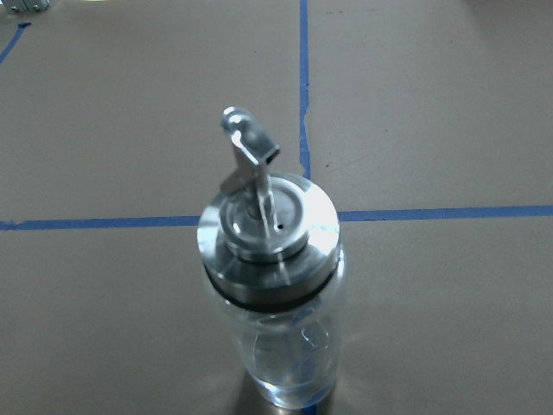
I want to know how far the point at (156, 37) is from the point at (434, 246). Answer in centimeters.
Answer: 43.3 cm
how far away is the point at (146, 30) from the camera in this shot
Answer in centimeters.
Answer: 53.7 cm
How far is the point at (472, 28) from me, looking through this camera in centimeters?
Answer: 48.2 cm
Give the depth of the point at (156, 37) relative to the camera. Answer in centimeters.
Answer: 52.5 cm
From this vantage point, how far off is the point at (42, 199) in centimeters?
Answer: 37.8 cm
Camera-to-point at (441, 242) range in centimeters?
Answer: 32.0 cm
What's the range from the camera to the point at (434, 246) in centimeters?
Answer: 31.8 cm
